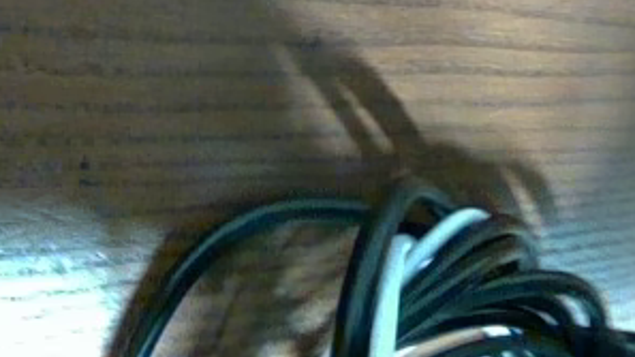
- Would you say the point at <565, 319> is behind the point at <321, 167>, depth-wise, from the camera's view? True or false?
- True
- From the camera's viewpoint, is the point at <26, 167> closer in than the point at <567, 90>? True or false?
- True
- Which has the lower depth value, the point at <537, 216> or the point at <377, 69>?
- The point at <377, 69>
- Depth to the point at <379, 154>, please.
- Approx. 0.123 metres
